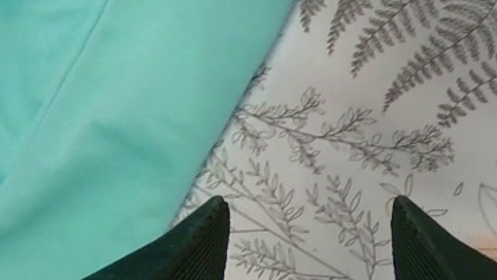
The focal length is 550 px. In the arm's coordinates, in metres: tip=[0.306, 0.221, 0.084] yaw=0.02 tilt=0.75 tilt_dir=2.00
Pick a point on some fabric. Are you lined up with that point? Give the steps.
Fabric: at (68, 93)
Spot straight below the gripper: (374, 153)
Error right in the picture ≈ -0.150 m
Error up in the picture ≈ 0.018 m
Picture right, in the arm's axes = (cos(yaw), sin(yaw)) = (cos(0.02), sin(0.02)) = (1.000, 0.020)
Picture up, in the arm's axes = (-sin(yaw), cos(yaw)) = (-0.020, 1.000)
Move = error right × picture right + error up × picture up = -0.150 × (1.000, 0.020) + 0.018 × (-0.020, 1.000) = (-0.150, 0.015) m
New position = tip + move = (0.306, 0.221) + (-0.150, 0.015) = (0.156, 0.236) m
Length of the move = √((-0.150)² + 0.015²) = 0.151 m
Lined up (within 0.02 m)? 0.151 ≥ 0.02, so no
